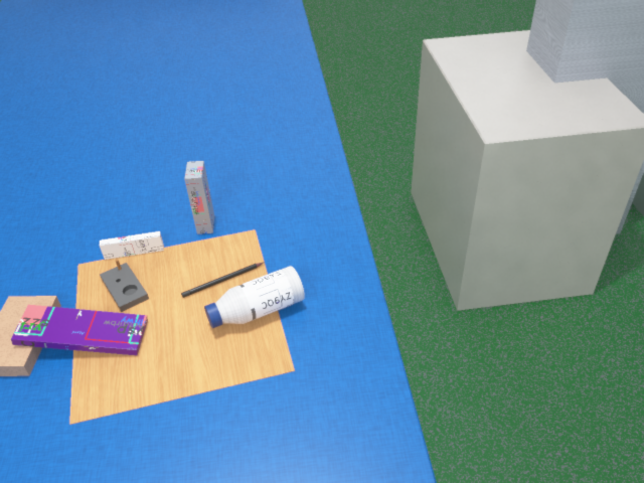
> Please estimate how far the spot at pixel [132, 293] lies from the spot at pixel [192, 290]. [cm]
around 8.3 centimetres
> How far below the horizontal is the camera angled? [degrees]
around 42 deg
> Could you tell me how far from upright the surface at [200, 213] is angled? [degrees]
around 0 deg
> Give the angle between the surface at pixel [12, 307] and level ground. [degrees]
around 0 deg
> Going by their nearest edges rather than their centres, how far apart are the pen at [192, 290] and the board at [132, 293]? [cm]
around 4.3 centimetres
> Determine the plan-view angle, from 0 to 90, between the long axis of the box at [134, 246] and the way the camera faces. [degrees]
around 81 deg
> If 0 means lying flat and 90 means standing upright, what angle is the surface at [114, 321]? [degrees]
around 9 deg
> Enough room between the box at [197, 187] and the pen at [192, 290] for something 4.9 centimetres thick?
yes
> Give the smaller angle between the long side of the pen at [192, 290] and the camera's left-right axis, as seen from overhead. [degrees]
around 29 deg
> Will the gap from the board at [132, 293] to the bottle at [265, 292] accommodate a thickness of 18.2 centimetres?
no
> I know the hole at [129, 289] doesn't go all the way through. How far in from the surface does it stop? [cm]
around 0.8 centimetres
